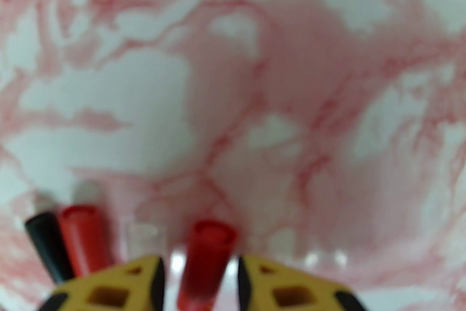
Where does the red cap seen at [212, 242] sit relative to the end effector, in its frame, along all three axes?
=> 0.1cm right, 0.9cm up and 0.5cm forward, relative to the hand.
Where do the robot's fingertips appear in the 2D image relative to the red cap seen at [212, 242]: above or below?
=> In the 2D image, the robot's fingertips are below the red cap seen at [212, 242].
